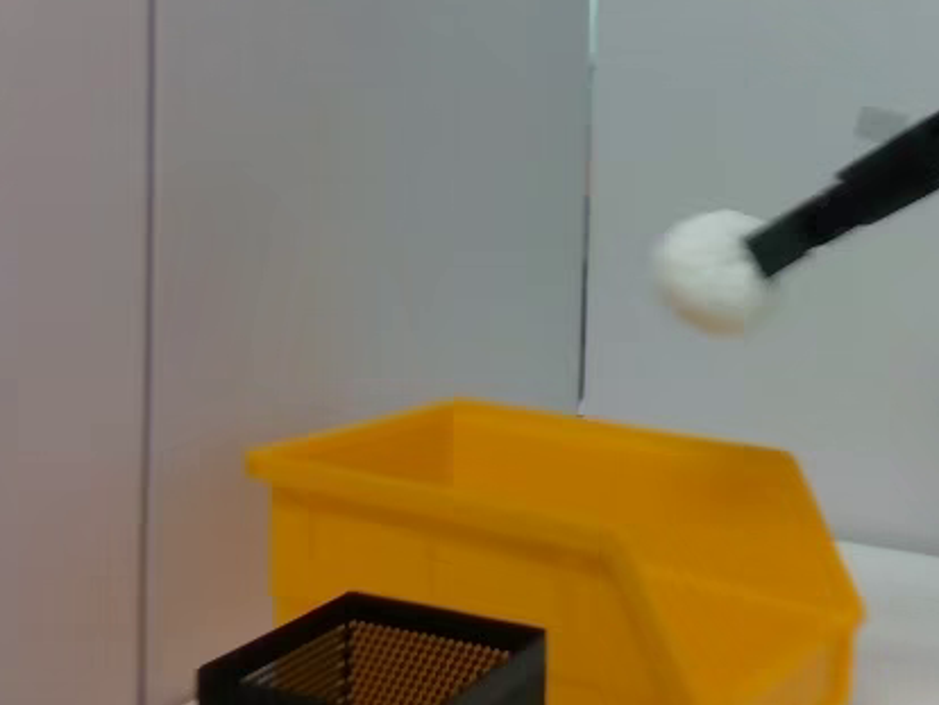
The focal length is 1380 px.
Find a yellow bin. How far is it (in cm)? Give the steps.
Position in the image: (681, 576)
Opposite edges: (272, 531), (856, 626)
Size in the image = sqrt((856 - 272)^2 + (626 - 531)^2) = 592 px
True size ≈ 23.8 cm
Distance = focal length * true size / size in the image = 1380 * 23.8 / 592 = 55.5 cm
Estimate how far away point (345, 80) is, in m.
0.697
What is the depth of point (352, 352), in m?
0.710
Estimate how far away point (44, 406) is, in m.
0.538
